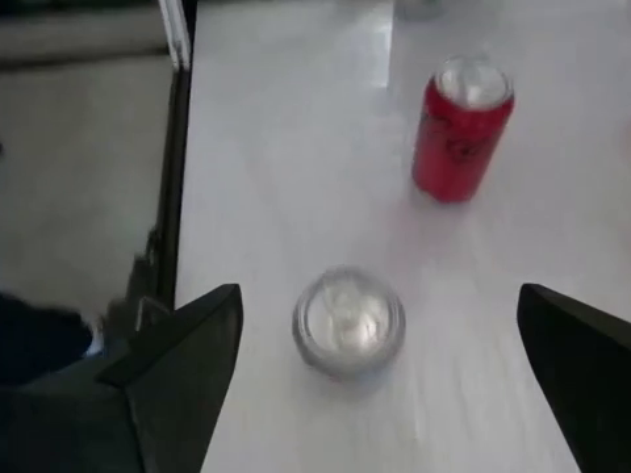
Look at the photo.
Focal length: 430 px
Question: Would pushing the red can near column 468, row 96 to the right, as seen from the camera, move it toward the silver can near column 349, row 319?
Answer: no

Question: If a plate must go to the right of both the silver can near column 349, row 319 and the red can near column 468, row 96 in the image, which one must it go beside, the red can near column 468, row 96 or the silver can near column 349, row 319?
Answer: the red can

